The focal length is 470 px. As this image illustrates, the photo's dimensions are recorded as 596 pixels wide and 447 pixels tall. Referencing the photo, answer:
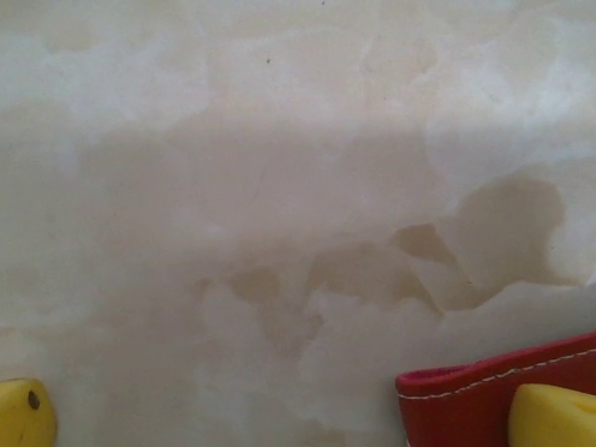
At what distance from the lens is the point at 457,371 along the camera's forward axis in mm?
96

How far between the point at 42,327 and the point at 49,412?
0.018m

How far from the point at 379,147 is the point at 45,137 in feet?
0.221

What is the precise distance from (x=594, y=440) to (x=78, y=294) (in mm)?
92

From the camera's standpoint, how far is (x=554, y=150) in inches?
4.26

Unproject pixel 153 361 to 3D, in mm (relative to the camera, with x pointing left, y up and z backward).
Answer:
(29, -28, -94)

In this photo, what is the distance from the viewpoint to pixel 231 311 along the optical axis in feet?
0.317

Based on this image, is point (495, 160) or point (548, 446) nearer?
point (548, 446)

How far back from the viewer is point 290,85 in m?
0.098

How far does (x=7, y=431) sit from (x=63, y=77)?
0.066 metres

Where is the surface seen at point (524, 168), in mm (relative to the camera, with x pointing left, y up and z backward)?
(-50, 12, -107)

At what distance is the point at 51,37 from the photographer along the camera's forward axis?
0.294 ft

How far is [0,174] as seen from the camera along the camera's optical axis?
8.8cm

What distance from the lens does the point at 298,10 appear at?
98 millimetres

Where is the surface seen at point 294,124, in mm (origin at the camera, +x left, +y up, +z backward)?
(1, 20, -98)

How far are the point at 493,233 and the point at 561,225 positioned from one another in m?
0.017

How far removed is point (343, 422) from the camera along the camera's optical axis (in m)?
0.101

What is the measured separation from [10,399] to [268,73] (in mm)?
78

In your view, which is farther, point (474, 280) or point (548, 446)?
point (474, 280)

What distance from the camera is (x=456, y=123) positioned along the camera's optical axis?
0.341ft
